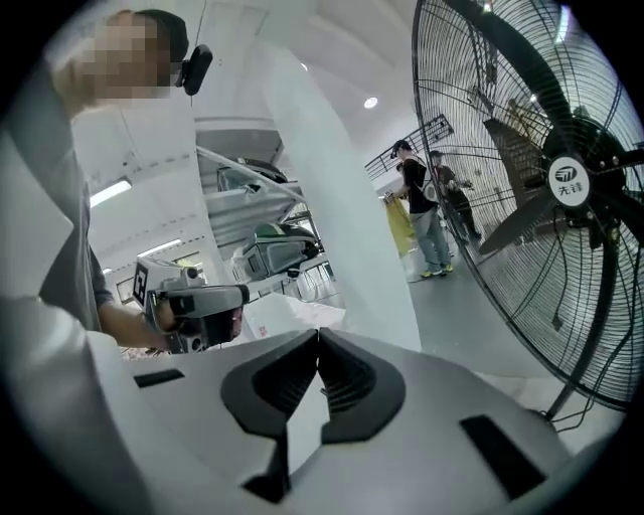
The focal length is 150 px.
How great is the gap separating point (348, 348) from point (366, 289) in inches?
22.06

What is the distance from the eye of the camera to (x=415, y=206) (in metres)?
1.458

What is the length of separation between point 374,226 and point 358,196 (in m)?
0.145

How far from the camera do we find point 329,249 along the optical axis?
0.676 meters

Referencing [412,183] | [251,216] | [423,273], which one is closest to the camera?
[251,216]

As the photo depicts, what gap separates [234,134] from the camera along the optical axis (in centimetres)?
64.2

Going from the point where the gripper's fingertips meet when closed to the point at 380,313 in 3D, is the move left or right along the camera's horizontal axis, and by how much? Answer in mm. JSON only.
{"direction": "right", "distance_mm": 252}

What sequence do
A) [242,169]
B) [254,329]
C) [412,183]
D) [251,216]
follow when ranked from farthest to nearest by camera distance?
1. [412,183]
2. [251,216]
3. [254,329]
4. [242,169]

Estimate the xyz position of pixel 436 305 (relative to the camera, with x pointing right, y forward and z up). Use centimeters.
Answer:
(98.8, 109.6, -46.4)

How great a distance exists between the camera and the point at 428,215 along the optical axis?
142.2cm

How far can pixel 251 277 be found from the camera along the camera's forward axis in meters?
0.802

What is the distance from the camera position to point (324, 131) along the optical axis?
580 millimetres

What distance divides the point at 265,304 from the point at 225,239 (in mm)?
1015

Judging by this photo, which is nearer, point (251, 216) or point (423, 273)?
point (251, 216)

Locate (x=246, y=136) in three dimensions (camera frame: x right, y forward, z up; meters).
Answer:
(-0.441, 0.695, 0.669)

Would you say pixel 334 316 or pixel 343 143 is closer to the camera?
pixel 343 143

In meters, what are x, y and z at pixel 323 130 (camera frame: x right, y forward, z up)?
(0.005, 0.579, 0.553)

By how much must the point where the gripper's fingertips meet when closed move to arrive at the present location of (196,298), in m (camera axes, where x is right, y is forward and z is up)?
(-0.136, 0.033, 0.000)

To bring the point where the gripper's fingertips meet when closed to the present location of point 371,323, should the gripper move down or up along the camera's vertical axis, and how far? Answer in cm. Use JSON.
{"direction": "down", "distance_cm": 26.5}

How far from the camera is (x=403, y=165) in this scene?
4.364ft

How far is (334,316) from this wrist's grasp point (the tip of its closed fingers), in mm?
945

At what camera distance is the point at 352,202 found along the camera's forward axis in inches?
23.60

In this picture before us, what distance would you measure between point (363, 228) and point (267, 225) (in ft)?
1.403

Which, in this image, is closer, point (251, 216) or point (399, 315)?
point (399, 315)

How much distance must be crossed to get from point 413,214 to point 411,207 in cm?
8.2

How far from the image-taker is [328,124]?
0.598 meters

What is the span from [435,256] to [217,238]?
2222mm
